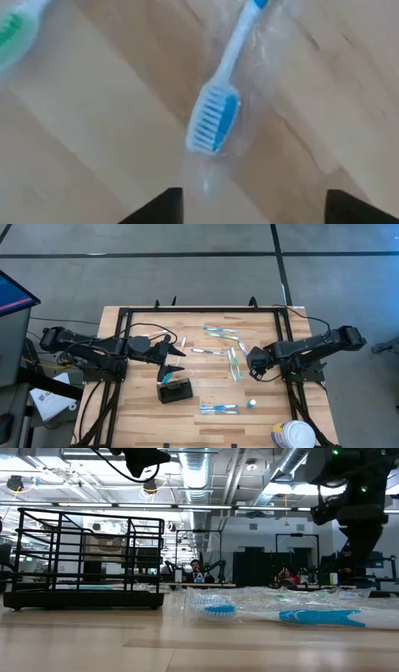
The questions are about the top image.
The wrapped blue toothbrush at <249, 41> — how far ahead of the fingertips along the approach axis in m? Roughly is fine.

About 0.07 m

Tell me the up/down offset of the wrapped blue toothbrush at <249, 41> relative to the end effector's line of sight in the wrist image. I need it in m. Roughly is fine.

0.04 m up

